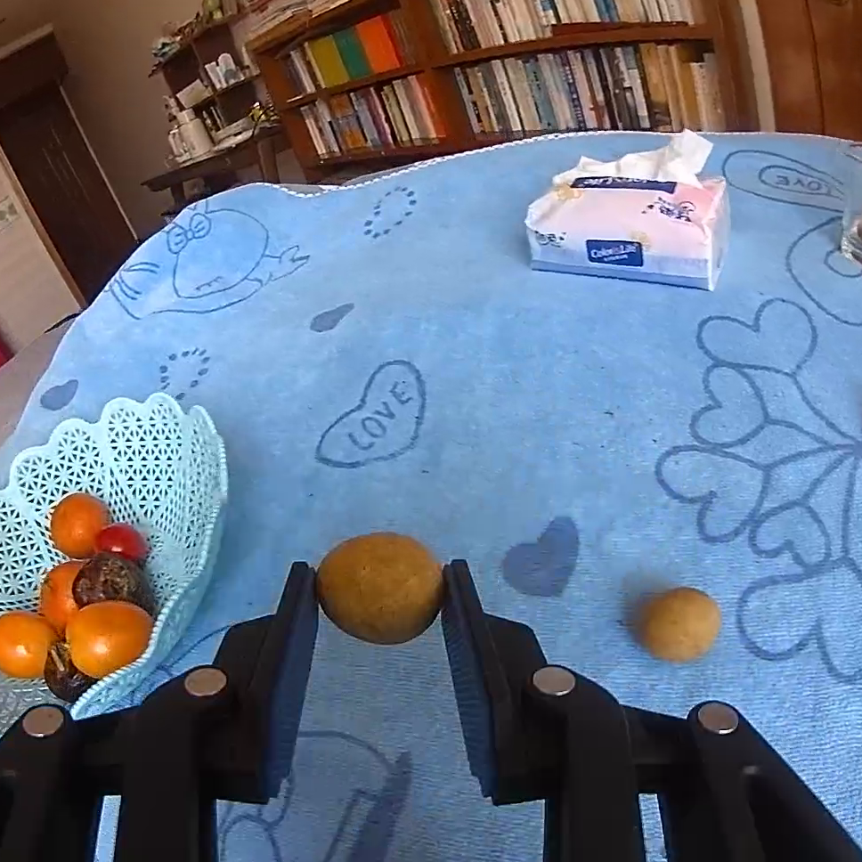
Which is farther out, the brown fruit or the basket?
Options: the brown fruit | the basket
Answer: the basket
